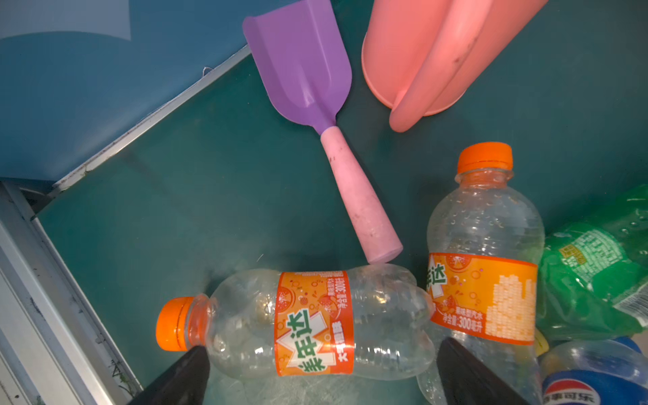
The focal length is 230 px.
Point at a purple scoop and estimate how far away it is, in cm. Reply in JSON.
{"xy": [293, 38], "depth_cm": 18.2}
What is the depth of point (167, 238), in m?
0.183
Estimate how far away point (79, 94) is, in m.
0.181
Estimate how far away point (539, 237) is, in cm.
13.2
